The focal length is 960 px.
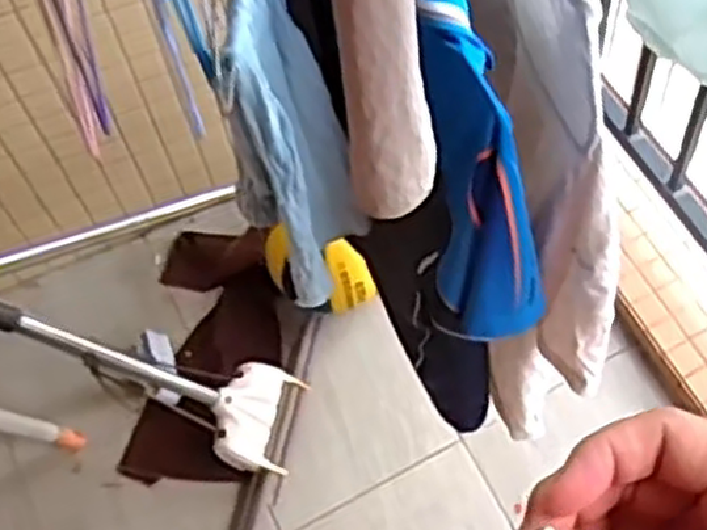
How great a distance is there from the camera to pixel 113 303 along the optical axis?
1764 millimetres

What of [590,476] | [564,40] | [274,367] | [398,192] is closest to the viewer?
[590,476]

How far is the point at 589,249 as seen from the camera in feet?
2.303

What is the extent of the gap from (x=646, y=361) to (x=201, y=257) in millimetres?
794

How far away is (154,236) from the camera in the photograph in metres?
1.811

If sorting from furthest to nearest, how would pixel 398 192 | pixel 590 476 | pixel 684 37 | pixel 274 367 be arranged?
1. pixel 274 367
2. pixel 684 37
3. pixel 398 192
4. pixel 590 476

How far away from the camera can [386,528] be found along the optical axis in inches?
60.92

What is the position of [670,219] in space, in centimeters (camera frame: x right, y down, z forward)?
(56.0, -7.9, 163.6)

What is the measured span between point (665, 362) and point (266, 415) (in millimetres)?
646

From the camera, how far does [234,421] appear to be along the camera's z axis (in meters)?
1.512

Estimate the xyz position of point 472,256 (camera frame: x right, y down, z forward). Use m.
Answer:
(0.088, -0.006, 0.700)

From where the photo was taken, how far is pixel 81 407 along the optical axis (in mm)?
1611

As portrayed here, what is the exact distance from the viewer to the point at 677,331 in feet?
5.102

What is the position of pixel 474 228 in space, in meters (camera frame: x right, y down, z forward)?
(0.086, -0.026, 0.674)

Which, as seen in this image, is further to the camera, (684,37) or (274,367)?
(274,367)

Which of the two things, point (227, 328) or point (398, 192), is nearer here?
point (398, 192)

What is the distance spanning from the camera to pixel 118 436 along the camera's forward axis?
1.609m

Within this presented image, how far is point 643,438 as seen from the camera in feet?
0.932

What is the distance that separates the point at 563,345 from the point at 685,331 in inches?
32.86

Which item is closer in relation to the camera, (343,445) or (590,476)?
(590,476)

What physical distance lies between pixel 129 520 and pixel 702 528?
1367mm

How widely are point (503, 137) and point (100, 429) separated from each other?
3.873ft

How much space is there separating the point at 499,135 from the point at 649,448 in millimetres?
333
